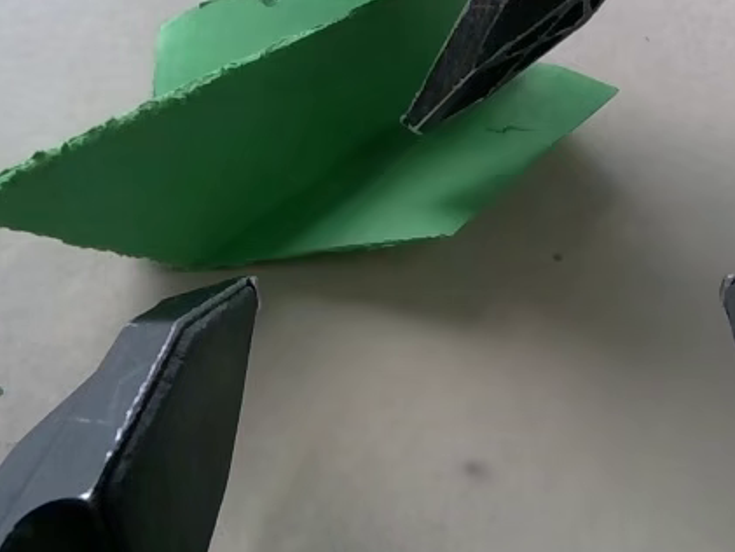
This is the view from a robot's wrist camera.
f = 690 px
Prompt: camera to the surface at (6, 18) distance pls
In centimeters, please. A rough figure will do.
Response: Roughly 17 cm from the viewpoint.

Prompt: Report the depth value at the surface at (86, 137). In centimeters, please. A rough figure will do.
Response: 10 cm, roughly.

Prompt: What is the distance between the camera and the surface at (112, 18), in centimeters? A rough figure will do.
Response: Estimated at 18 cm.

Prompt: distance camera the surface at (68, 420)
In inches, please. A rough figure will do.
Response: Maybe 3 in.

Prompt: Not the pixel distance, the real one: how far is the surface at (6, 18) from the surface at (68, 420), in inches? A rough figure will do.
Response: ~6 in

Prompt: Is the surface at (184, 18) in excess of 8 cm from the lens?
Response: Yep

